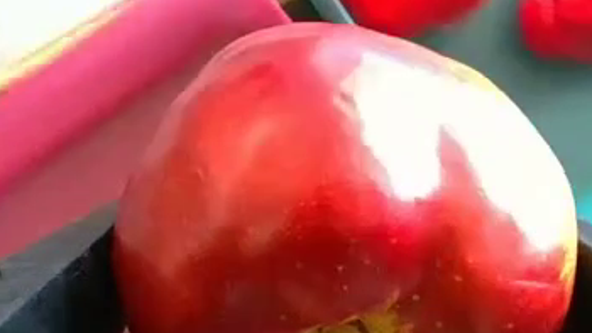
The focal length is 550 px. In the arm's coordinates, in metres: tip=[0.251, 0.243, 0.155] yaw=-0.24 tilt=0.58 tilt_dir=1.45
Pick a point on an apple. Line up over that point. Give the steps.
Apple: pixel (342, 227)
Spot straight below the gripper: (335, 226)
Offset right in the picture: about 0.001 m
Offset up in the picture: about -0.003 m
Picture right, in the arm's axes = (cos(yaw), sin(yaw)) = (cos(-0.24), sin(-0.24)) = (0.971, -0.238)
Picture up, in the arm's axes = (-sin(yaw), cos(yaw)) = (0.238, 0.971)
Move = offset right * picture right + offset up * picture up = 0.001 * (0.971, -0.238) + (-0.003) * (0.238, 0.971) = (0.000, -0.003) m
Goal = tip + move = (0.251, 0.243) + (0.000, -0.003) = (0.251, 0.240) m
Length of the move = sqrt(0.000^2 + (-0.003)^2) = 0.003 m
Lined up before the move (within 0.02 m)? 0.003 < 0.02, so yes
